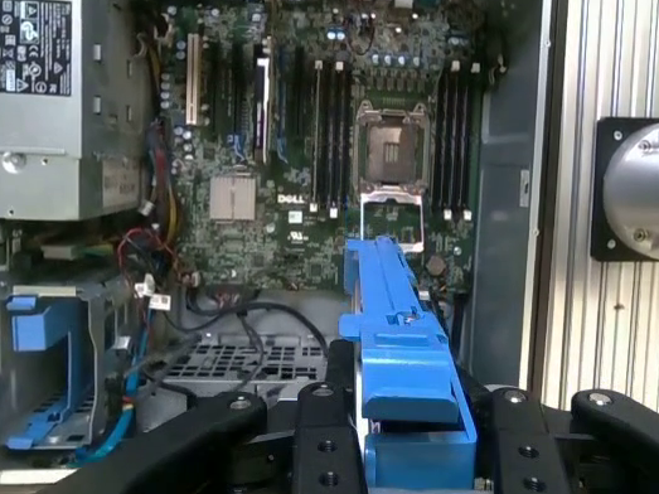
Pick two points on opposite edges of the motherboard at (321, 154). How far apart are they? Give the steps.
Actual size ≈ 29.2 cm
Edges: (319, 289), (324, 2)
Size in the image = √((324 - 319)² + (289 - 2)²) = 287 px
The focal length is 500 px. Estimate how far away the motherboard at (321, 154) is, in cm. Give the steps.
Depth = focal length × actual size / size in the image = 500 × 29.2 / 287 = 50.9 cm
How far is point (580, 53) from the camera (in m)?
0.552
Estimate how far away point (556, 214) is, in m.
0.378
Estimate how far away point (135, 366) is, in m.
0.437
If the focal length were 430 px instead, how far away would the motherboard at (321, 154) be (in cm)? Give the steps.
Depth = focal length × actual size / size in the image = 430 × 29.2 / 287 = 43.7 cm
